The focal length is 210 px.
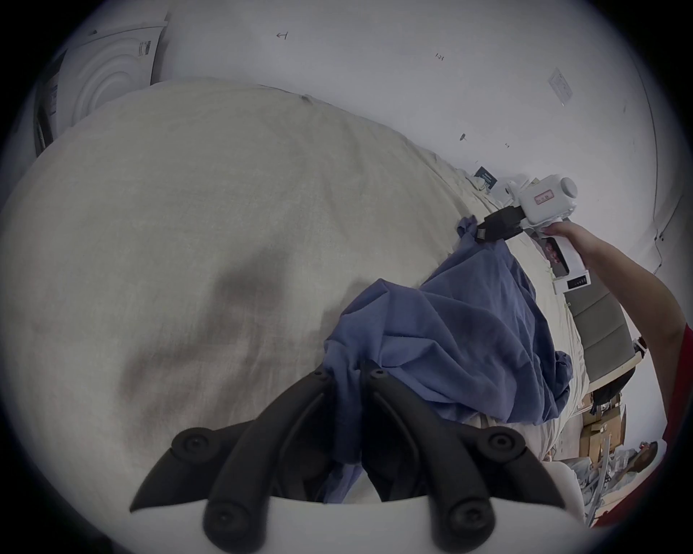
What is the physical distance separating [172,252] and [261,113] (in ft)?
1.182

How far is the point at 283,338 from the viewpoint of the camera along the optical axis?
0.379 ft

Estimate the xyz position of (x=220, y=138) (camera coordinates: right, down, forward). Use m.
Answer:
(-0.167, -0.185, 0.197)

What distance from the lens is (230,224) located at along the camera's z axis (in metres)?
0.140

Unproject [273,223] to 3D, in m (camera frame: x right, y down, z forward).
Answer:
(-0.060, -0.044, 0.157)

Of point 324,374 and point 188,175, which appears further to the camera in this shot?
point 188,175

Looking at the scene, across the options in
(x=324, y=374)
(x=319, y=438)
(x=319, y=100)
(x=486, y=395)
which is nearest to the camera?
(x=319, y=438)

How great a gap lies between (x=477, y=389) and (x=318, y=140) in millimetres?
390

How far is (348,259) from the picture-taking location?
17.1 centimetres

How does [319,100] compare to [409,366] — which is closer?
[409,366]

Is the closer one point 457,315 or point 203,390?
point 203,390

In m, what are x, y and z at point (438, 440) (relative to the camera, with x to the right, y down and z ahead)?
(0.028, 0.049, 0.045)

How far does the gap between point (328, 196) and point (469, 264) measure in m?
0.193

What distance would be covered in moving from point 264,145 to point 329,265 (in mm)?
201

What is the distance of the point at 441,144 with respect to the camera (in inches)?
32.97

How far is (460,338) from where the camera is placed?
157mm

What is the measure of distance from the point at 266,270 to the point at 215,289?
0.122 ft

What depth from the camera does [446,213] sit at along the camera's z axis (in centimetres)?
34.2

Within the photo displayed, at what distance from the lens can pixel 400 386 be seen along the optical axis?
0.077 metres

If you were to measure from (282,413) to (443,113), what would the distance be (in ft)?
3.802

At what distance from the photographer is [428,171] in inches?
19.08

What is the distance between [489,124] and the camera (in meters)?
0.698

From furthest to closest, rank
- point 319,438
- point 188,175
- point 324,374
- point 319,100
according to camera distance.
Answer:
1. point 319,100
2. point 188,175
3. point 324,374
4. point 319,438
